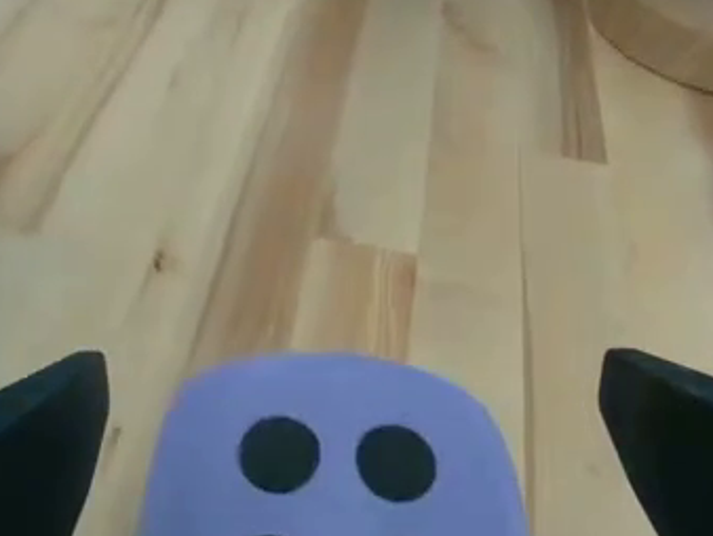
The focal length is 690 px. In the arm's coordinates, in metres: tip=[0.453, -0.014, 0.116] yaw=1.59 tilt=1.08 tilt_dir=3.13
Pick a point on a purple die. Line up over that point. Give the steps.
Purple die: at (336, 522)
Where the gripper would land: (338, 486)
Offset right in the picture ≈ -0.001 m
Offset up in the picture ≈ -0.007 m
Picture right, in the arm's axes = (cos(yaw), sin(yaw)) = (cos(1.59), sin(1.59)) = (-0.019, 1.000)
Picture up, in the arm's axes = (-sin(yaw), cos(yaw)) = (-1.000, -0.019)
Move = offset right × picture right + offset up × picture up = -0.001 × (-0.019, 1.000) + (-0.007) × (-1.000, -0.019) = (0.007, -0.001) m
Goal = tip + move = (0.453, -0.014) + (0.007, -0.001) = (0.460, -0.015) m
Length of the move = √(0.007² + (-0.001)²) = 0.007 m
Lined up before moving (within 0.02 m)? 0.007 < 0.02, so yes
